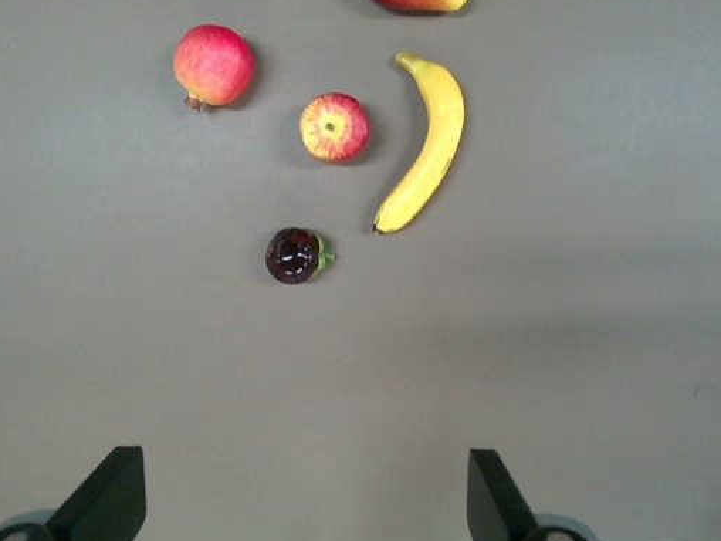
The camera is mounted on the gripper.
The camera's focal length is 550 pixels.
Quick check: width of the apple at (334, 129)?
(a) 14.8 centimetres
(b) 3.1 centimetres
(c) 1.4 centimetres
(d) 6.8 centimetres
Answer: d
